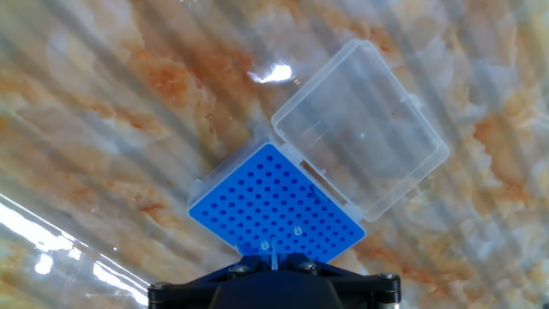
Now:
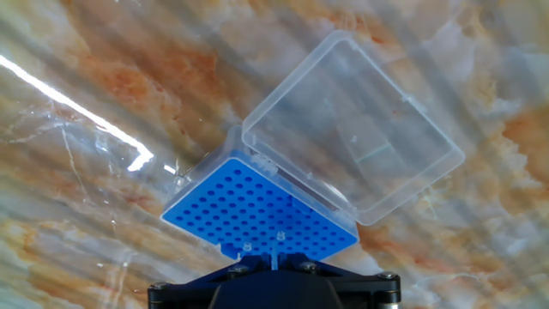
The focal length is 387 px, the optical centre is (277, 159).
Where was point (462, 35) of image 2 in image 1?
[445, 48]
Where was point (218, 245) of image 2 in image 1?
[235, 245]
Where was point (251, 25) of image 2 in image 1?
[289, 30]
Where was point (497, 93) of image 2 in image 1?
[470, 99]
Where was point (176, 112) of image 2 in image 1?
[209, 109]
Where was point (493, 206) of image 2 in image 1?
[467, 207]
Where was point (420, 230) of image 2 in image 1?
[408, 235]
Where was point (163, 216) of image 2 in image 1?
[188, 213]
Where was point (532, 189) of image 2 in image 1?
[495, 188]
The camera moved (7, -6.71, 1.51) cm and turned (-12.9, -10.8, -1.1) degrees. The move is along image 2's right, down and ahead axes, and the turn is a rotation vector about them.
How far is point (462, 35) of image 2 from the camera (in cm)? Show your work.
Match in image 1: (445, 48)
Lens distortion: small
Corrected for the turn = (445, 48) rotated by (12.9, 10.8, 1.1) degrees = (569, -70)
Shift in x = 569 − 462 = 107 px
Pixels from centre = 569 − 277 = 292 px
Depth = (focal length × move right − pixels from centre × move ahead) ÷ shift = (387 × 7 − 292 × 1.51) ÷ 107 = (2709 − 440.92) ÷ 107 = 2268.08 ÷ 107 = 21.2 cm
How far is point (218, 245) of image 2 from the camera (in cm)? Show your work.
Match in image 1: (235, 245)
Lens distortion: small
Corrected for the turn = (235, 245) rotated by (12.9, 10.8, 1.1) degrees = (308, 156)
Shift in x = 308 − 218 = 90 px
Pixels from centre = 308 − 277 = 31 px
Depth = (focal length × move right − pixels from centre × move ahead) ÷ shift = (387 × 7 − 31 × 1.51) ÷ 90 = (2709 − 46.81) ÷ 90 = 2662.19 ÷ 90 = 29.6 cm
